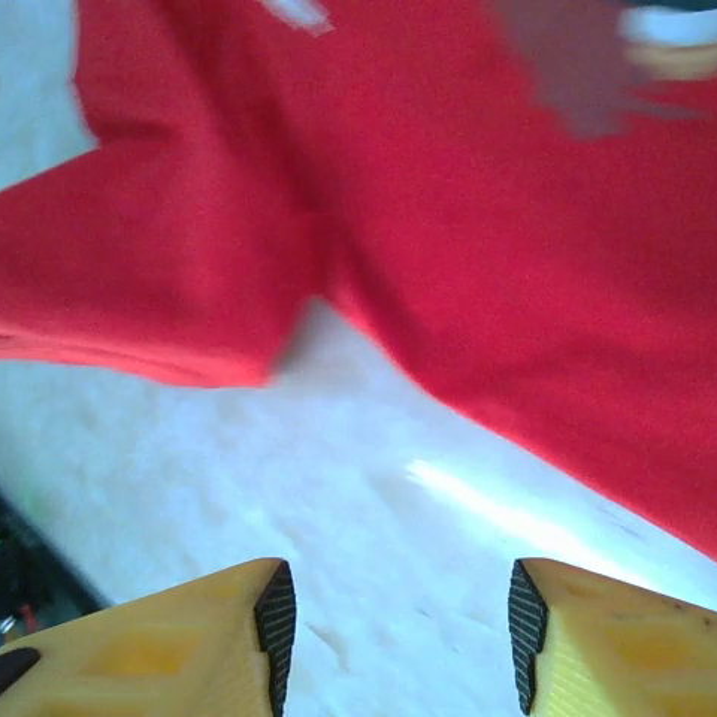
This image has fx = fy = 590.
1. In gripper-forward terms, how far away is the red hem at (566, 460) from the tips? (in inches) Tell me briefly.
Close to 3.0 inches.
2. Should the TCP slide left or right to align with the red hem at (566, 460)? Answer in a sentence.
The answer is right.
